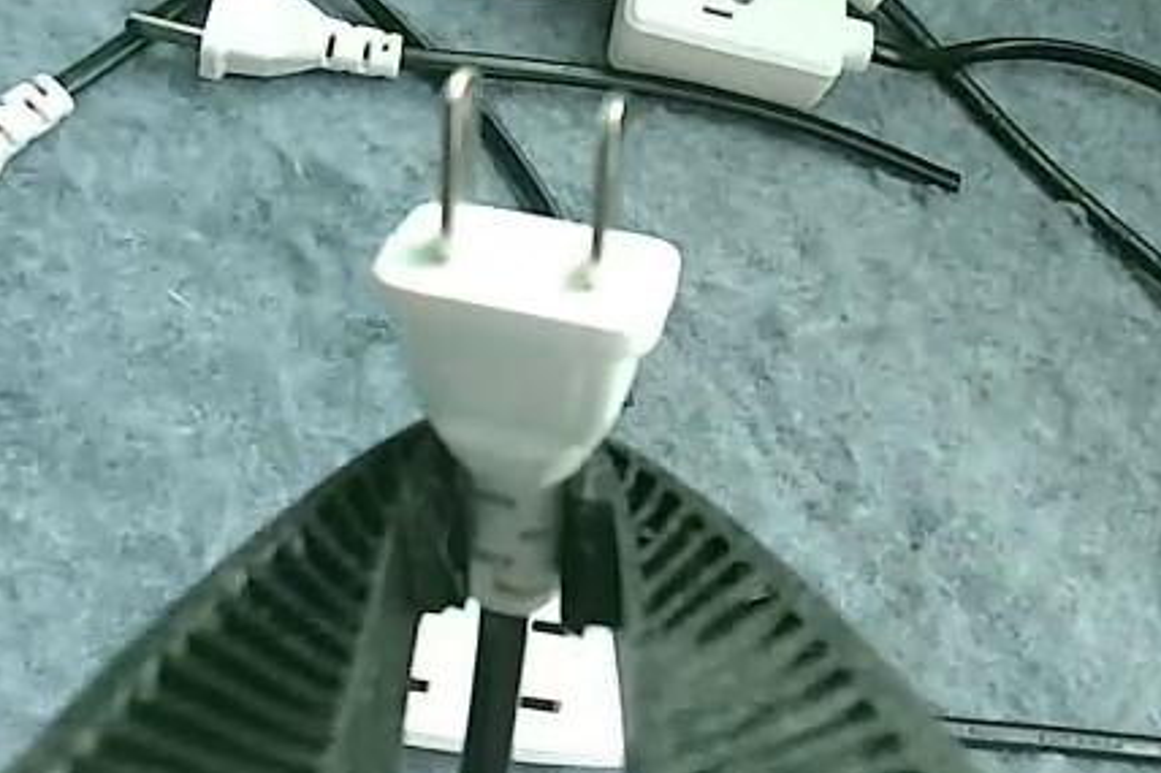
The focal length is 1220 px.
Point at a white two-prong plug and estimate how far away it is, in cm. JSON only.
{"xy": [533, 315], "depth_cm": 9.6}
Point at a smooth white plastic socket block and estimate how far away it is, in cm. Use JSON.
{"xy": [717, 12], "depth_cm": 25.8}
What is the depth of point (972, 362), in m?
0.263
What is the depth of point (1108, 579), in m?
0.250
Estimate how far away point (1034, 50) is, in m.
0.293
